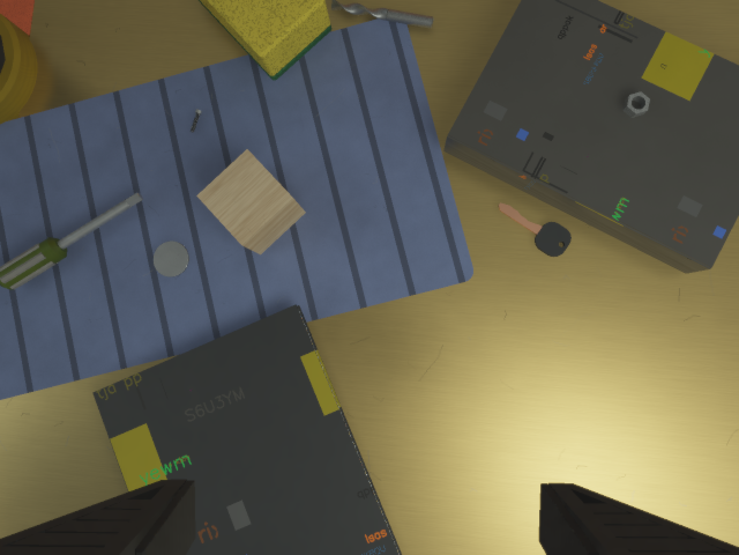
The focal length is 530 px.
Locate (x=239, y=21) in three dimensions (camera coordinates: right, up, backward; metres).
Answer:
(-0.086, 0.170, -0.351)

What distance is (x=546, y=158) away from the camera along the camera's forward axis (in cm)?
33.8

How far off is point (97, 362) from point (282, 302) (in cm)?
13.8

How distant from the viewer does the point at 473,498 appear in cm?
35.1

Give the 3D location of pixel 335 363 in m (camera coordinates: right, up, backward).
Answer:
(-0.023, -0.059, -0.365)

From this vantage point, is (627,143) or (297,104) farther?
(297,104)

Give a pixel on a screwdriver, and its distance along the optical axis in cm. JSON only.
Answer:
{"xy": [54, 249], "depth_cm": 36.8}

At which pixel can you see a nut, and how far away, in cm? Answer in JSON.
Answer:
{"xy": [639, 98], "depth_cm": 33.4}

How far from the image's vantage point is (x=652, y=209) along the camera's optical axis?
33.1cm

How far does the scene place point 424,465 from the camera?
0.355m

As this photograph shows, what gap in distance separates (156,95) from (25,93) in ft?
0.321

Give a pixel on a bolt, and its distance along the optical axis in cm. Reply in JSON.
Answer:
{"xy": [195, 119], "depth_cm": 38.3}

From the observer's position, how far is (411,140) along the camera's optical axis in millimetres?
375

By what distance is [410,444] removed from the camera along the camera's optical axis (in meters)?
0.357

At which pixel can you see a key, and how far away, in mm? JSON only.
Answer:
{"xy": [543, 234], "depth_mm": 360}

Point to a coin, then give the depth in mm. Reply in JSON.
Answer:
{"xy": [171, 259], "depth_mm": 376}

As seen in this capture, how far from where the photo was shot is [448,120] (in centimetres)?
37.5

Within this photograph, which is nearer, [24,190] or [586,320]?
[586,320]

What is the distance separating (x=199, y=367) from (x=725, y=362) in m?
0.349

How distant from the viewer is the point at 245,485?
349mm

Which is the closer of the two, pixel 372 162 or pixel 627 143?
pixel 627 143

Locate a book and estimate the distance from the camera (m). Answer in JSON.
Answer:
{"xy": [251, 444], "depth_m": 0.351}

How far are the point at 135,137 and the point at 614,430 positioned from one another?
39.2cm
